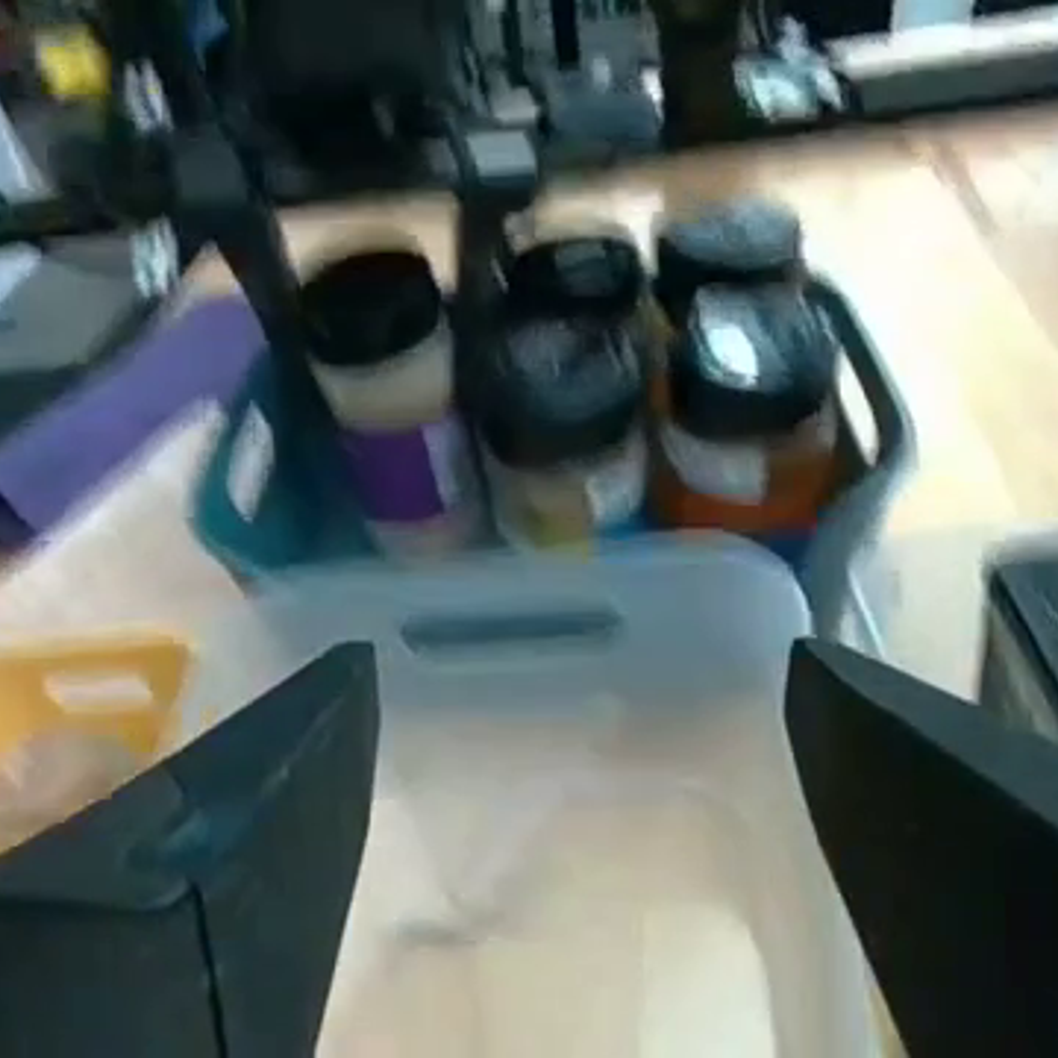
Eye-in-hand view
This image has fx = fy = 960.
Input: Please work out how wide the orange jar at pixel [753, 357] is. Answer in cm. Leave out the unit.
Output: 4.4
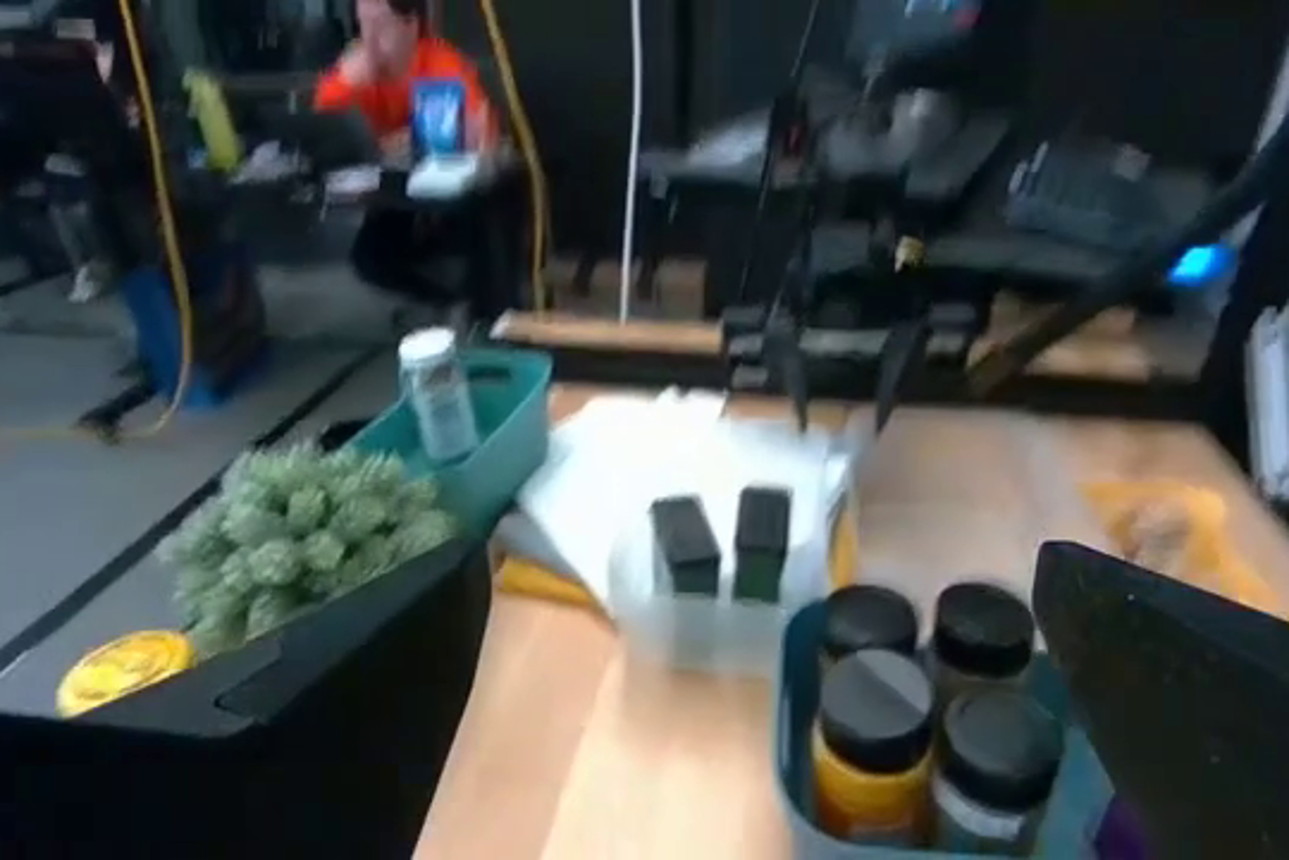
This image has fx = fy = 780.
Input: Please work out how wide the black shaker lid at pixel [874, 691] is. Answer in cm. Leave out the unit.
Output: 4.3
